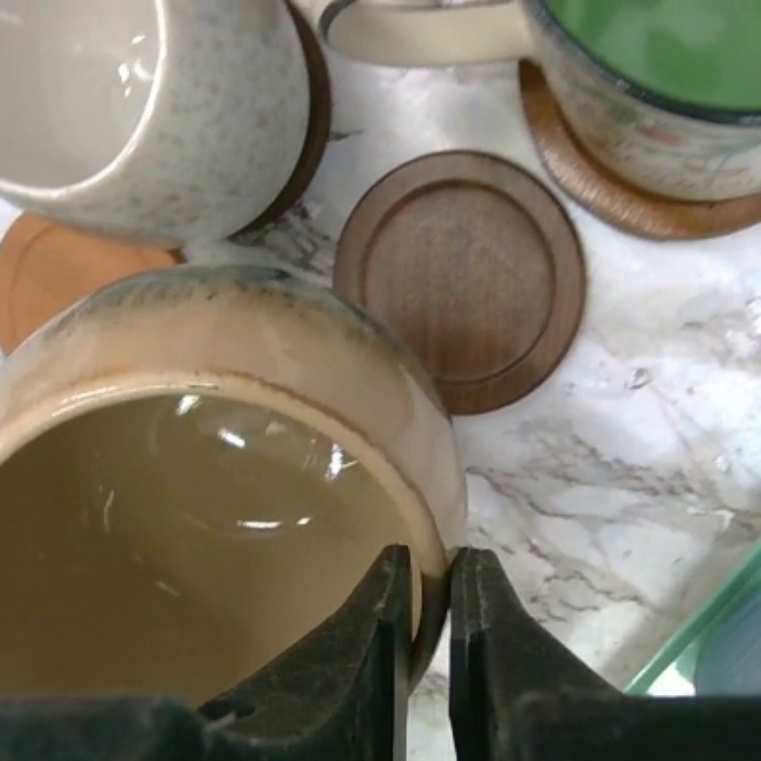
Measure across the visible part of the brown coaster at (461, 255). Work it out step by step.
Actual size ≈ 8.7 cm
Edge pixels: (384, 179), (557, 362)
Size in pixels = √((557 - 384)² + (362 - 179)²) = 252 px
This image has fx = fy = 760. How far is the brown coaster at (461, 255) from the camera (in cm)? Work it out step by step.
Distance from the camera = focal length × actual size / size in pixels = 760 × 8.7 / 252 = 26.2 cm
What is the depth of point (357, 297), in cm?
27.0
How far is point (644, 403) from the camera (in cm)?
26.5
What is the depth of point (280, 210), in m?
0.27
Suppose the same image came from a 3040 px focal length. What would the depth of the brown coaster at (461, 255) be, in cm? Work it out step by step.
Distance from the camera = focal length × actual size / size in pixels = 3040 × 8.7 / 252 = 105.0 cm
